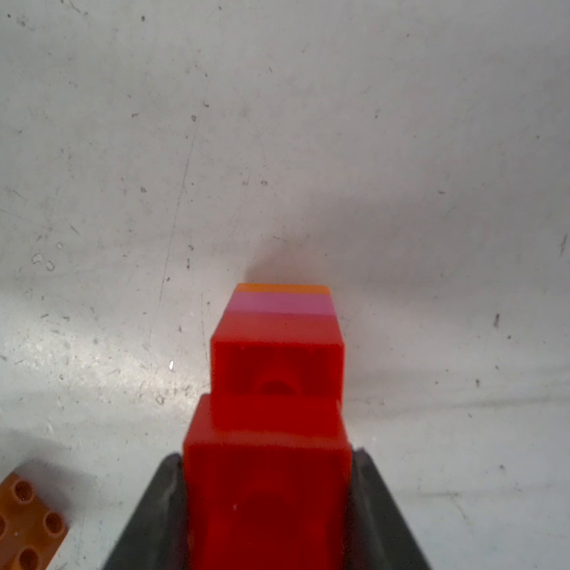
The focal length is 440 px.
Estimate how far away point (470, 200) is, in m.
0.148
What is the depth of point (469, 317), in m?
0.152
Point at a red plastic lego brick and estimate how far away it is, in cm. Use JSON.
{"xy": [268, 455], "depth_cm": 8.0}
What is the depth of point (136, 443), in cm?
16.6
